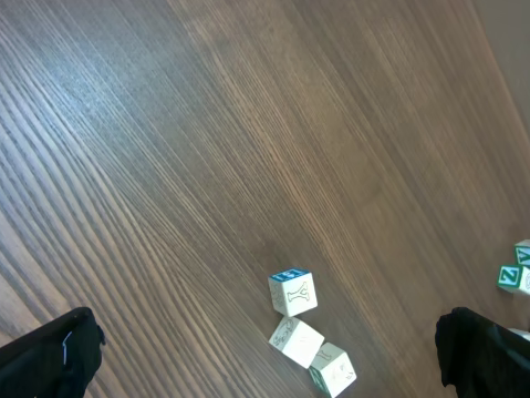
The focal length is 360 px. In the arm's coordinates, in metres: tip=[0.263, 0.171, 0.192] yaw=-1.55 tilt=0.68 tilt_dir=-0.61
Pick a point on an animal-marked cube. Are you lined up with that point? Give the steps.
Animal-marked cube: at (291, 286)
Going straight down, the gripper lands at: (159, 258)
Gap right in the image ≈ 0.103 m
Gap up in the image ≈ -0.023 m
Image right, in the arm's axes = (cos(yaw), sin(yaw)) = (cos(-1.55), sin(-1.55)) = (0.021, -1.000)
Image up, in the arm's axes = (-sin(yaw), cos(yaw)) = (1.000, 0.021)
Move = gap right · image right + gap up · image up = 0.103 · (0.021, -1.000) + (-0.023) · (1.000, 0.021) = (-0.021, -0.103) m
New position = tip + move = (0.263, 0.171) + (-0.021, -0.103) = (0.242, 0.068) m
Length of the move = √((-0.021)² + (-0.103)²) = 0.105 m
Lined up (within 0.02 m)? 0.105 ≥ 0.02, so no
